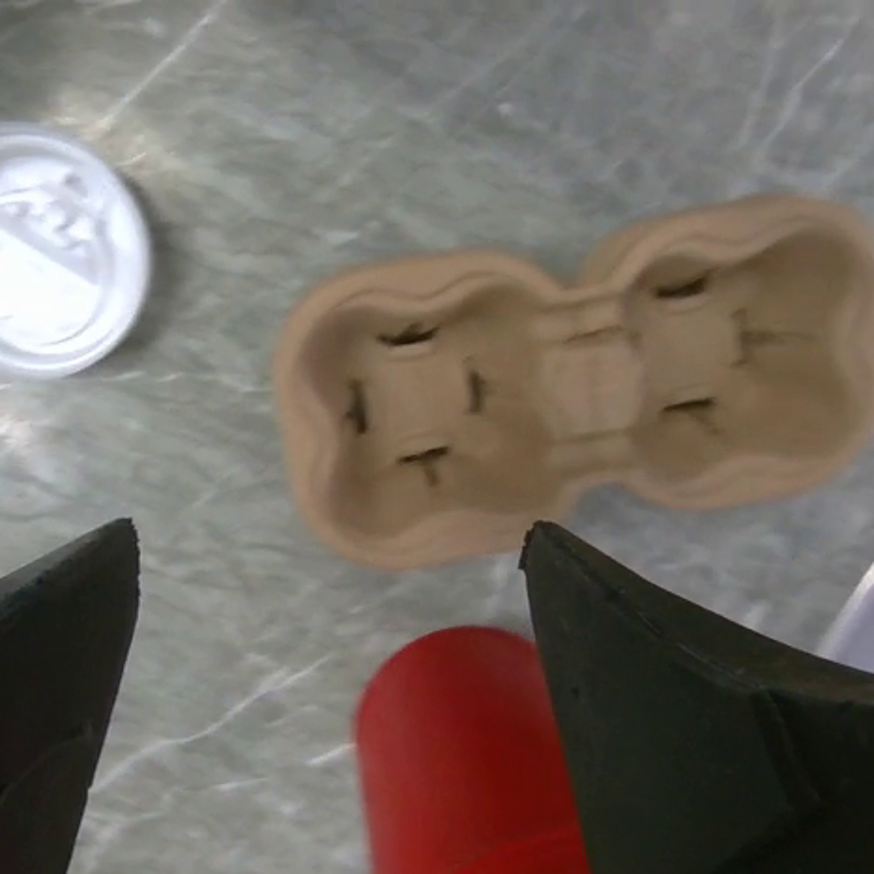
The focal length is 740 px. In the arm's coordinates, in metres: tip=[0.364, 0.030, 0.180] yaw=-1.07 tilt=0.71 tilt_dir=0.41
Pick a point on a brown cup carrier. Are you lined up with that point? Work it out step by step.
Brown cup carrier: at (461, 392)
Spot straight below the gripper: (319, 450)
Error right in the picture: about 0.055 m
Error up in the picture: about 0.015 m
Picture right, in the arm's axes = (cos(yaw), sin(yaw)) = (cos(-1.07), sin(-1.07)) = (0.480, -0.877)
Picture up, in the arm's axes = (-sin(yaw), cos(yaw)) = (0.877, 0.480)
Move = error right * picture right + error up * picture up = 0.055 * (0.480, -0.877) + 0.015 * (0.877, 0.480) = (0.040, -0.041) m
New position = tip + move = (0.364, 0.030) + (0.040, -0.041) = (0.404, -0.011) m
Distance to move = sqrt(0.040^2 + (-0.041)^2) = 0.057 m
Lined up (within 0.02 m)? 0.057 >= 0.02, so no
